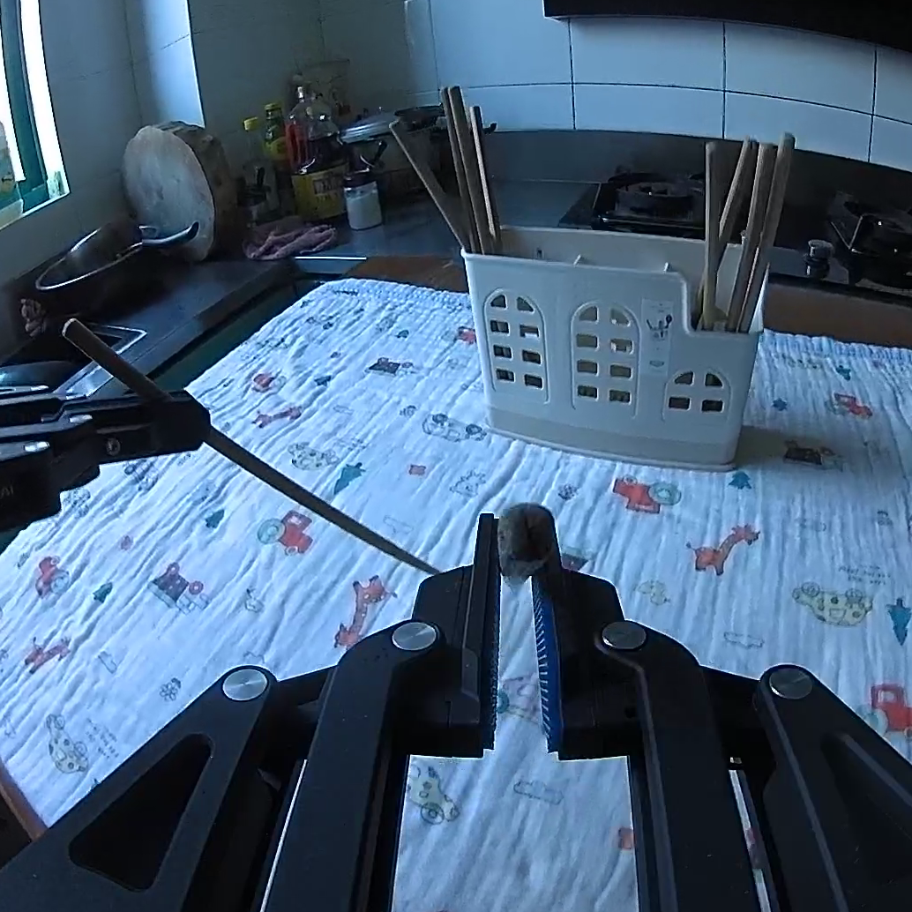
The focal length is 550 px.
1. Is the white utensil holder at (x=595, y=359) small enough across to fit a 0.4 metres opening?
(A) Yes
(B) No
A
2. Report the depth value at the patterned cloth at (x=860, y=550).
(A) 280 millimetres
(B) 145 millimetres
A
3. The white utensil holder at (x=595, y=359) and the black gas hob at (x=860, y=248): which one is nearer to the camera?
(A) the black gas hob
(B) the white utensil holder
B
